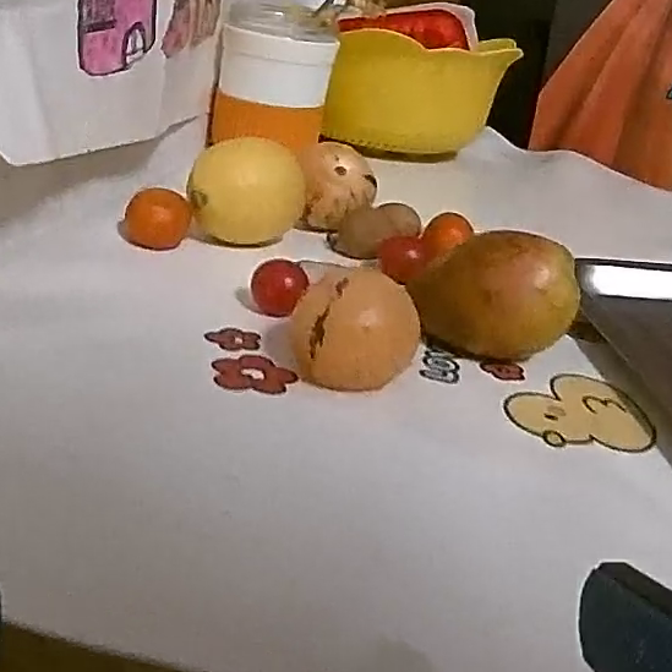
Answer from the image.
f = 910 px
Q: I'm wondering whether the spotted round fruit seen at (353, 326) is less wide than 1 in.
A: no
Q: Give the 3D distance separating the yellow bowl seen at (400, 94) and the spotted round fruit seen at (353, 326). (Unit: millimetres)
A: 408 mm
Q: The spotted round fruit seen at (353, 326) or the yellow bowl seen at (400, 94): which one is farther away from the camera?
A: the yellow bowl
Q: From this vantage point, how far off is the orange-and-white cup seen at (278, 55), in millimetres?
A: 604 mm
